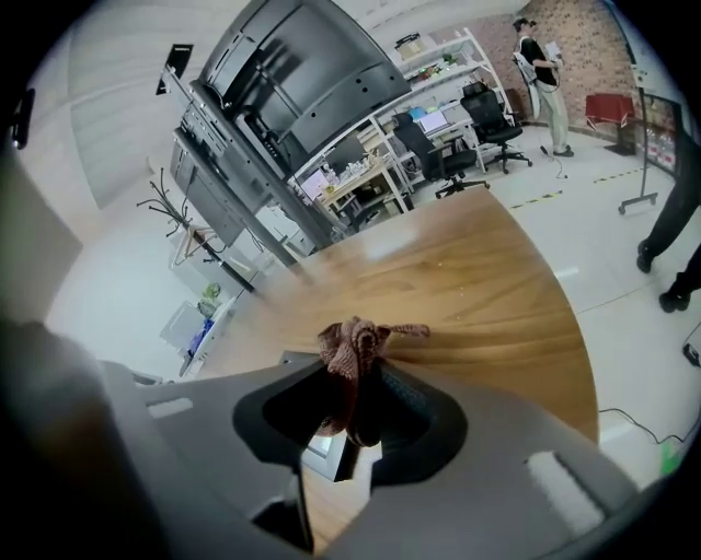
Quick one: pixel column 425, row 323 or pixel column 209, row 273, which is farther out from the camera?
Pixel column 209, row 273.
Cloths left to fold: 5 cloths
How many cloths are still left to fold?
There are 5 cloths left to fold.
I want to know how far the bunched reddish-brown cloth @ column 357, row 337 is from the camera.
95 mm.
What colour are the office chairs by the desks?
Black
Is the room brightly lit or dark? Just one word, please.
Bright
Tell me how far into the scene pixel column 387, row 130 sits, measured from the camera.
2061 mm.
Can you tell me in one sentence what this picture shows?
A gripper holds a bunched brown cloth over a wooden table in an office-like room, with desks, chairs and people in the background.
